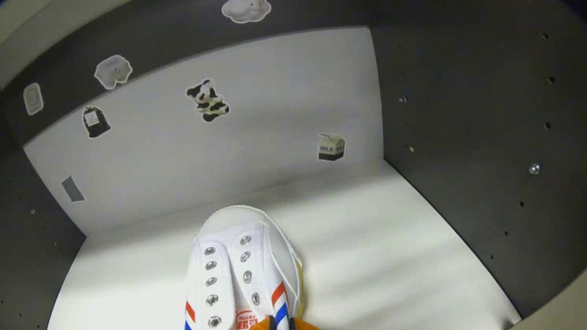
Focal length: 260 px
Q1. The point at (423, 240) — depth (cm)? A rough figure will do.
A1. 21

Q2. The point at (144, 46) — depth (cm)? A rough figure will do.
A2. 22

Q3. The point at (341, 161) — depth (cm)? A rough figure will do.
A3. 35

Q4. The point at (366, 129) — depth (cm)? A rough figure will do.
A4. 33

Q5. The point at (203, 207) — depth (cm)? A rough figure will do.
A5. 34

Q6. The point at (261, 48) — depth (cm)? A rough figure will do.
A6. 25

